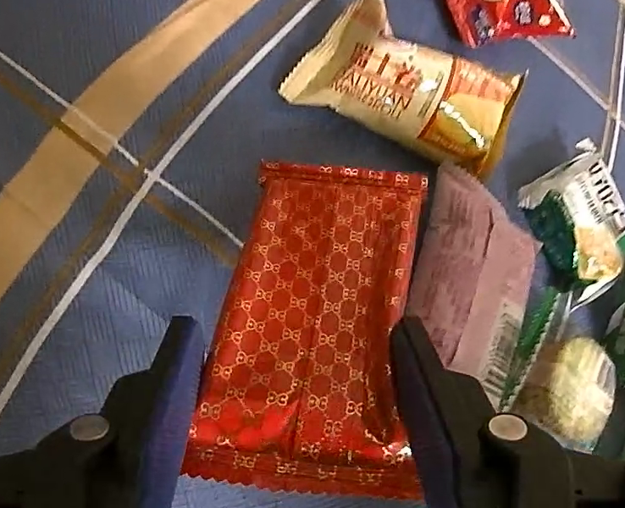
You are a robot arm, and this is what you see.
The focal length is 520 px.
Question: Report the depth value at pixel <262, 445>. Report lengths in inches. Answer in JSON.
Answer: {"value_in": 4.2}

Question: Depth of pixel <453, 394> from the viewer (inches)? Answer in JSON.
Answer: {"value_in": 3.6}

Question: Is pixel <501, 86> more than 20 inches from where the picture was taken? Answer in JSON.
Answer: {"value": false}

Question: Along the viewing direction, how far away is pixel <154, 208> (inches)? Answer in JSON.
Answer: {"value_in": 7.4}

